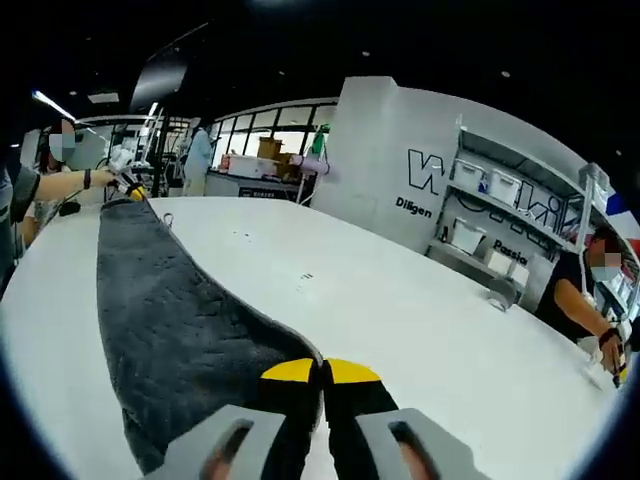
Prompt: Which one is closer to the lens, the table located at 400,300 or the towel located at 170,321, in this image?
Response: towel

Prompt: What's the distance from my viewpoint to the spot at 249,200 in cm? Just the number.
Response: 93.0

Prompt: Distance of the spot at 204,182 from the lens in cm? Just the number.
Response: 249.9

Prompt: how far away is the spot at 257,143 from the camera in this shot
[cm] Just the number.
Response: 453.4

Prompt: Find the distance between the spot at 377,262 and the camera. [cm] Just the number.
Response: 54.5

Prompt: is the spot at 331,234 nearer to camera compared to the spot at 254,201
Write 1 for yes and 0 for no.
Response: 1

